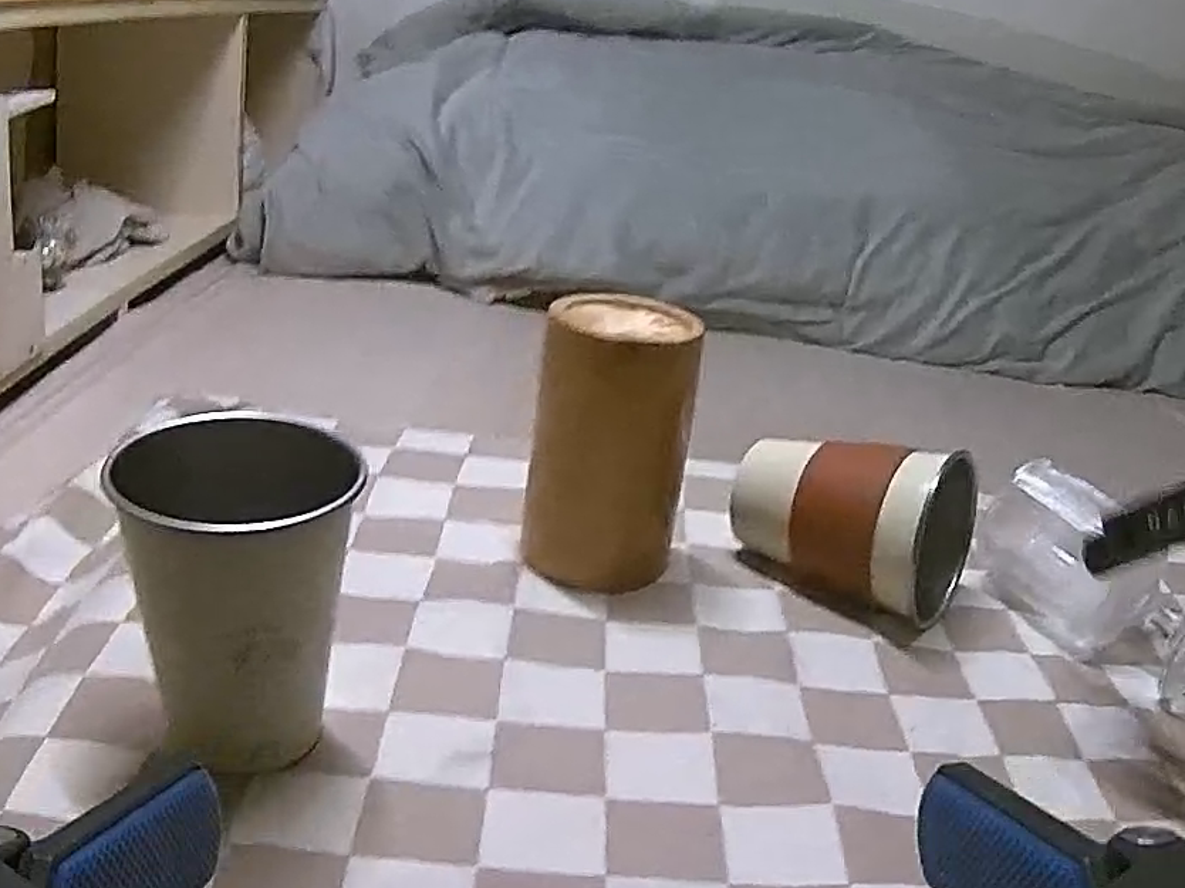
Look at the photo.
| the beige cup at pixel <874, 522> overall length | 12 cm |
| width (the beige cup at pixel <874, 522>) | 7 cm |
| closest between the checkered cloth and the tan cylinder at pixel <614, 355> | The checkered cloth |
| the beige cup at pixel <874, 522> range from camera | 45 cm |
